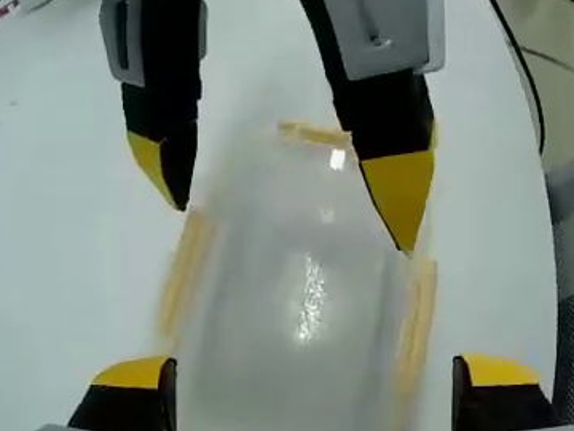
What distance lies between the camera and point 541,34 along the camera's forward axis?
5.012 feet

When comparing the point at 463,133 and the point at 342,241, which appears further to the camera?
the point at 463,133

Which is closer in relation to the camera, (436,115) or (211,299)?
(211,299)

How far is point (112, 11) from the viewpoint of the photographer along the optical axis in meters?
0.094

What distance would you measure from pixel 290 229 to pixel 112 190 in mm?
156

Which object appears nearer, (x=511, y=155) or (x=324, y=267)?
(x=324, y=267)

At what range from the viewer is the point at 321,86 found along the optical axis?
0.954ft

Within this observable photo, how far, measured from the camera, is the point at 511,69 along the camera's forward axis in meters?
0.300

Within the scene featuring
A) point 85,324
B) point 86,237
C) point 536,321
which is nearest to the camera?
point 536,321

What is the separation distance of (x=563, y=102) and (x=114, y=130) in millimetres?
1972

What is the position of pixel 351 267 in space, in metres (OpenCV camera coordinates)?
(0.042, 0.034, 0.219)

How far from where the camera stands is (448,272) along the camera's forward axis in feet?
0.695

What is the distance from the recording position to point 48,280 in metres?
0.229

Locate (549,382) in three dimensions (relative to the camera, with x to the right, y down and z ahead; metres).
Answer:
(0.183, 0.125, 0.166)

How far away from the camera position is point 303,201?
242 millimetres

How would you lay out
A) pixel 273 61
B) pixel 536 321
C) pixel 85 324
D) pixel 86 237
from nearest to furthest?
pixel 536 321 → pixel 85 324 → pixel 86 237 → pixel 273 61

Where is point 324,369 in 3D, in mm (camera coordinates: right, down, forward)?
(21, 95, 192)

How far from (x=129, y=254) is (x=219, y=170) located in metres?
0.095

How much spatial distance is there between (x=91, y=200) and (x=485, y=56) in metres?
0.432

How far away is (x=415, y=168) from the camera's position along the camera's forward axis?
0.283 ft

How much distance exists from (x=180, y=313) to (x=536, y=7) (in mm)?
2946

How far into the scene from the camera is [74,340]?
0.680 ft

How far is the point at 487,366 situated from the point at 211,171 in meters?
0.226
